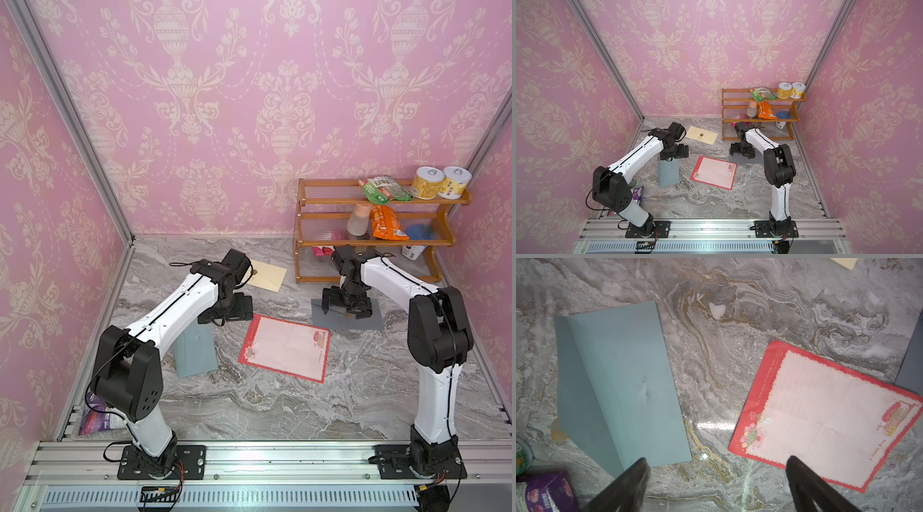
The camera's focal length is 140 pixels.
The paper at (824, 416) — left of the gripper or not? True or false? false
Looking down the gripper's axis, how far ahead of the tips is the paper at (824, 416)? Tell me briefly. Around 11 cm forward.
